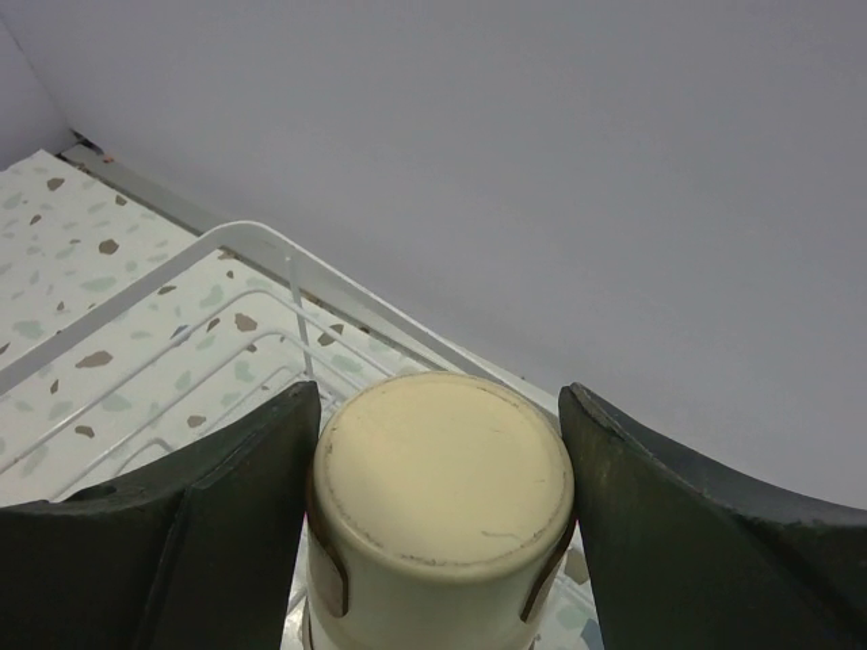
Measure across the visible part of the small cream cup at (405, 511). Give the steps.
True span ~ 5.4 cm
Edges: (308, 508), (570, 518)
Span in pixels = sqrt((570 - 308)**2 + (518 - 508)**2) = 262 px
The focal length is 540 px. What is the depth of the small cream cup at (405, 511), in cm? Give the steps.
Depth = focal length * true span / span in pixels = 540 * 5.4 / 262 = 11.1 cm
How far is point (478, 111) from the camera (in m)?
0.229
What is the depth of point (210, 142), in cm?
38.8
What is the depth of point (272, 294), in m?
0.368
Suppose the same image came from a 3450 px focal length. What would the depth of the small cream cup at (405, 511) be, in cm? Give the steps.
Depth = focal length * true span / span in pixels = 3450 * 5.4 / 262 = 71.1 cm
